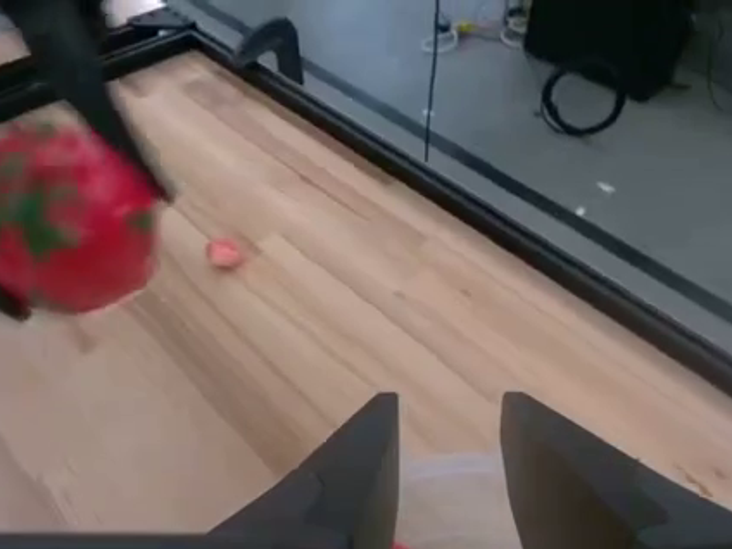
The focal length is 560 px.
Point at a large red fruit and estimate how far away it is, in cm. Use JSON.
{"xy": [54, 201], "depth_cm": 14.0}
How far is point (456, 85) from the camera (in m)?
2.299
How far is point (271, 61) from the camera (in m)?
0.682
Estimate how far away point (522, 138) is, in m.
2.093
